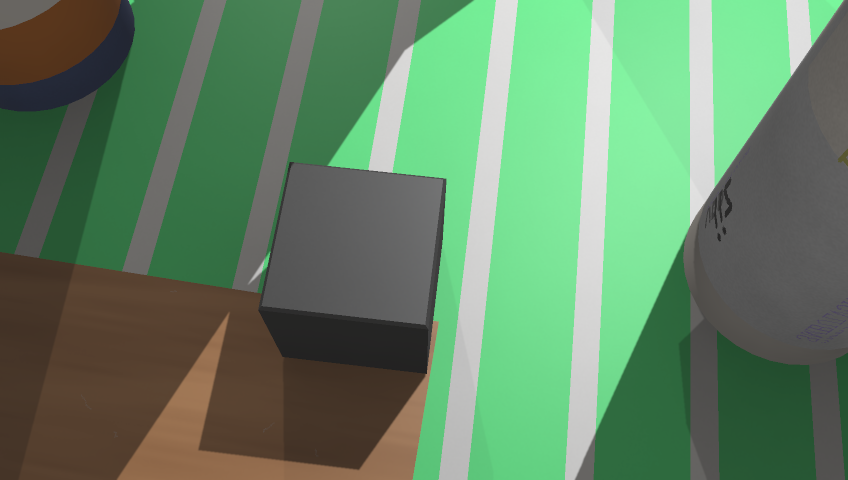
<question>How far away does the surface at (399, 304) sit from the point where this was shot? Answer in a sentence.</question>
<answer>In camera coordinates, the surface at (399, 304) has a depth of 200 millimeters.</answer>
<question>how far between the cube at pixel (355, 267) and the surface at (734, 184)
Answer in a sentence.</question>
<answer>The vector from the cube at pixel (355, 267) to the surface at (734, 184) has a length of 98 millimeters.</answer>
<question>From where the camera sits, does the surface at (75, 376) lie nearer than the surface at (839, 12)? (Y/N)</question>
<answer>N.</answer>
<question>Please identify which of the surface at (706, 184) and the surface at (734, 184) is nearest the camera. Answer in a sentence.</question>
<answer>Of the two, the surface at (706, 184) and the surface at (734, 184), the one nearest the camera is the surface at (734, 184).</answer>
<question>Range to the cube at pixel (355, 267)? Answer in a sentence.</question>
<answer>In camera coordinates, the cube at pixel (355, 267) has a depth of 204 millimeters.</answer>
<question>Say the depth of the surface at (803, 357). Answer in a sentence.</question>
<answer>The surface at (803, 357) is at a depth of 231 millimeters.</answer>
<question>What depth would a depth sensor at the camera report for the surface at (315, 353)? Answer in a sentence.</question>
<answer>Looking through the camera, the surface at (315, 353) is about 229 millimeters away.</answer>
